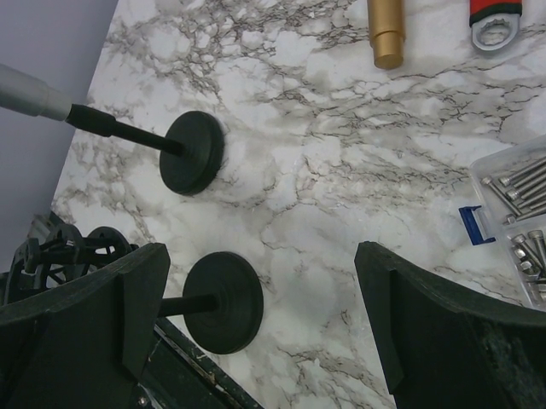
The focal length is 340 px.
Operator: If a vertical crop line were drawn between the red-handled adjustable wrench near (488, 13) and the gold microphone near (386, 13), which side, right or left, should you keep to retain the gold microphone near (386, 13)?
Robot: left
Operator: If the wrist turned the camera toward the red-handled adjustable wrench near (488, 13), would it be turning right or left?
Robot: right
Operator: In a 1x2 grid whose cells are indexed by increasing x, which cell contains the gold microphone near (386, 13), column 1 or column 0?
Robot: column 1
